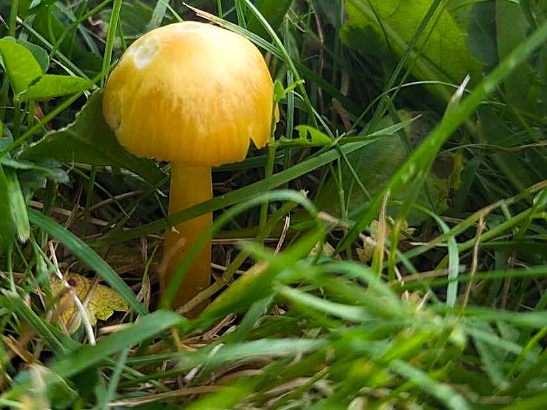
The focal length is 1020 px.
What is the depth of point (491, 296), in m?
0.19
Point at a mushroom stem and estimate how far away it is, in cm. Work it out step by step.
Position in the image: (188, 233)
Edge pixels: (188, 314), (190, 165)
Size in pixels = sqrt((190 - 188)^2 + (314 - 165)^2) = 149 px
Actual size: about 3.0 cm
Distance from the camera = focal length * actual size / size in pixels = 1020 * 3.0 / 149 = 20.5 cm
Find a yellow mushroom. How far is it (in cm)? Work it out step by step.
Position in the image: (190, 121)
Edge pixels: (183, 304), (192, 22)
Size in pixels = sqrt((192 - 183)^2 + (304 - 22)^2) = 282 px
Actual size: about 5.1 cm
Distance from the camera = focal length * actual size / size in pixels = 1020 * 5.1 / 282 = 18.4 cm
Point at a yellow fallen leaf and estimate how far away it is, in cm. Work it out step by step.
Position in the image: (94, 304)
Edge pixels: (52, 292), (128, 307)
Size in pixels = sqrt((128 - 52)^2 + (307 - 292)^2) = 77 px
Actual size: about 1.5 cm
Distance from the camera = focal length * actual size / size in pixels = 1020 * 1.5 / 77 = 19.9 cm
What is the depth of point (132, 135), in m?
0.18
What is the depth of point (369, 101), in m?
0.23
